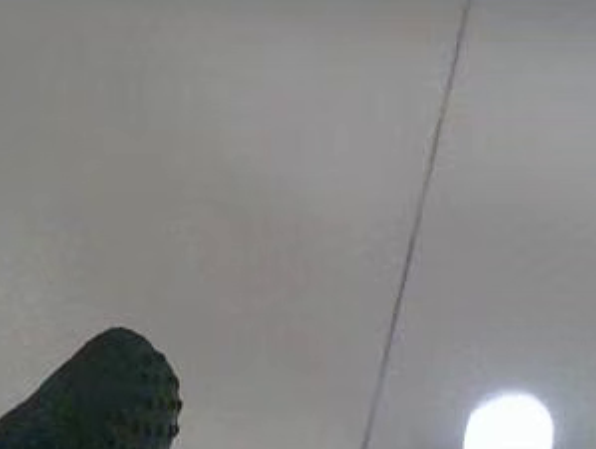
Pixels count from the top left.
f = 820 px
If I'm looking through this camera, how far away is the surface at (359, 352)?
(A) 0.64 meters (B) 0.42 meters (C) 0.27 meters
(A) 0.64 meters
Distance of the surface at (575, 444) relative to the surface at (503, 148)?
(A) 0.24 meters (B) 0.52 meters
(A) 0.24 meters
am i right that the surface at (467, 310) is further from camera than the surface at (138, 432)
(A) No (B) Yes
(B) Yes
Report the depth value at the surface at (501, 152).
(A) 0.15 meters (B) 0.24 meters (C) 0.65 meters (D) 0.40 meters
(C) 0.65 meters
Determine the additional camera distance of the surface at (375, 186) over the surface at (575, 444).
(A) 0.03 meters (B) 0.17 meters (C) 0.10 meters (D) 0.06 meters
(C) 0.10 meters
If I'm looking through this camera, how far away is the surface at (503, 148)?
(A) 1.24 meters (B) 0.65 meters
(B) 0.65 meters
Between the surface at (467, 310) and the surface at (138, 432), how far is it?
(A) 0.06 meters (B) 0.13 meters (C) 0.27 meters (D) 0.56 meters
(D) 0.56 meters
